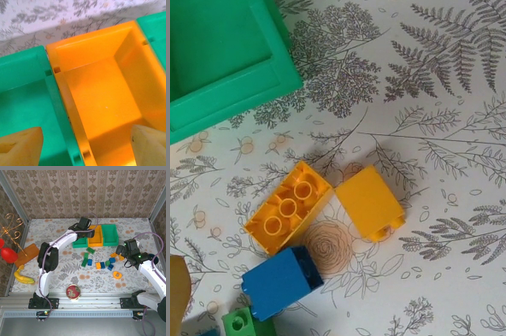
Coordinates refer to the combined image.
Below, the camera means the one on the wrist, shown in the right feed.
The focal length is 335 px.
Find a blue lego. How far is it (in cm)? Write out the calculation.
Pixel: (280, 281)
Edge pixels: (250, 300), (313, 262)
Apparent span = √((313 - 250)² + (300 - 262)²) = 74 px
Physical span ≈ 4.7 cm
Depth = focal length × physical span / apparent span = 335 × 4.7 / 74 = 21.3 cm
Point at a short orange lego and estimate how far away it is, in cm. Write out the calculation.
Pixel: (370, 202)
Edge pixels: (351, 219), (391, 191)
Apparent span = √((391 - 351)² + (219 - 191)²) = 49 px
Physical span ≈ 3.1 cm
Depth = focal length × physical span / apparent span = 335 × 3.1 / 49 = 21.2 cm
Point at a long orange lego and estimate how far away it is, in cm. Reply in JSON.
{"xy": [289, 208], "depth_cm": 24.2}
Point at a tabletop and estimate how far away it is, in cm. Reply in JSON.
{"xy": [485, 110], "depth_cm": 24.9}
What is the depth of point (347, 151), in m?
0.260
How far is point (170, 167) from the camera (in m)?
0.285
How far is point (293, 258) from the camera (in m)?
0.215
